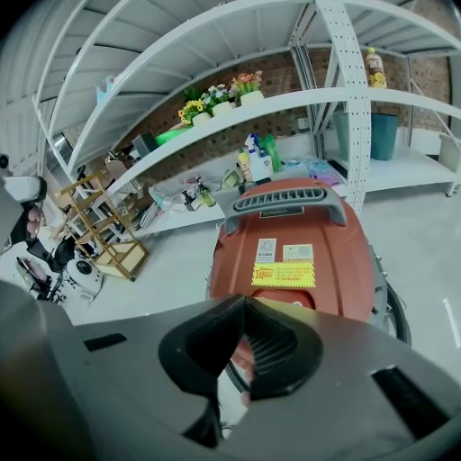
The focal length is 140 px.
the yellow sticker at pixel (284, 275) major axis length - 6.3 cm
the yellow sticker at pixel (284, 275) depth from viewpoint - 13.0 cm
